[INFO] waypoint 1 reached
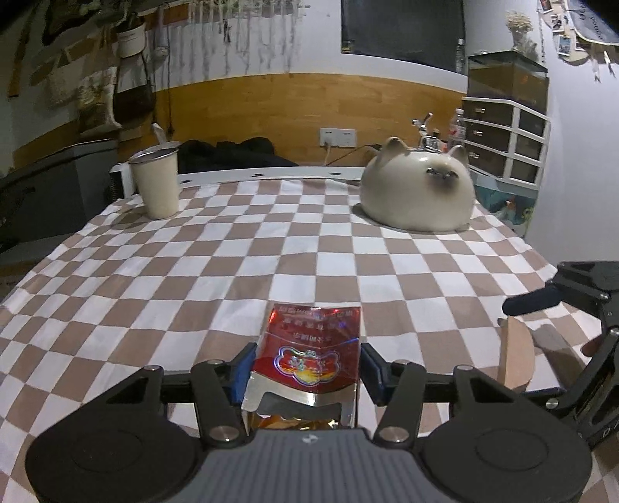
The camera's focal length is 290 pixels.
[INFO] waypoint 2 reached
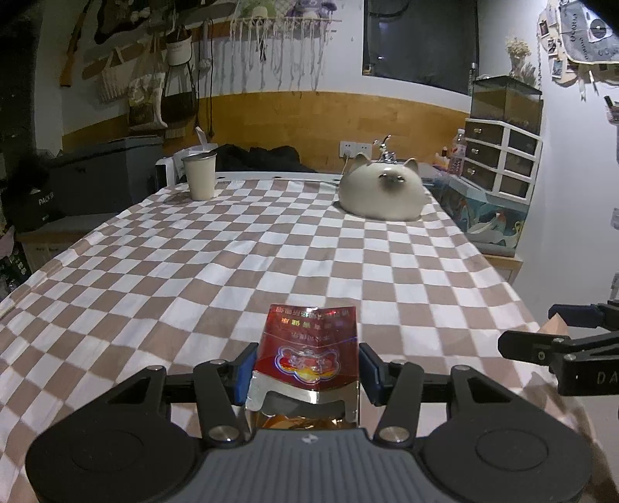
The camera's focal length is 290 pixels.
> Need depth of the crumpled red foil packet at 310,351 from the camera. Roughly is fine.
14 cm
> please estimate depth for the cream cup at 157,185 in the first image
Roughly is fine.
39 cm
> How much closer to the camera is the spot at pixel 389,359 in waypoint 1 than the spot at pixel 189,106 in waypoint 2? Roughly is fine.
108 cm
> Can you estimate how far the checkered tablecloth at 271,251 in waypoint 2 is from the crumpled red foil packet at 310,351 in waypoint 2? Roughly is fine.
28 cm
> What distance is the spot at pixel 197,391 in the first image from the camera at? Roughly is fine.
8 cm
